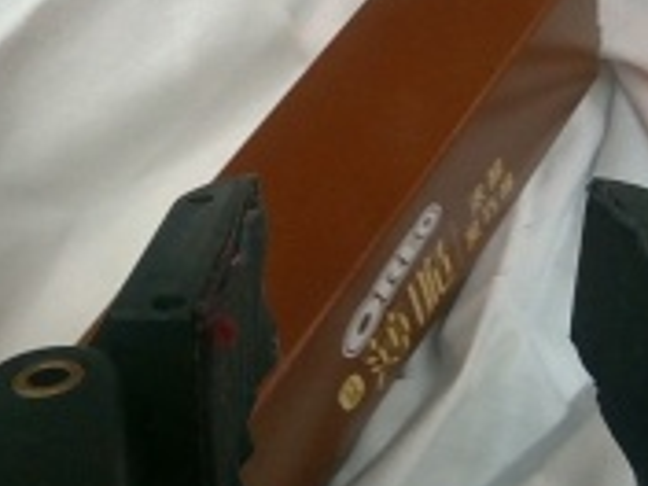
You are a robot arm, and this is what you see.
[request] At which pixel can you see a brown box, and how far away, in centimeters?
[reply] [406, 145], 18.6 centimeters
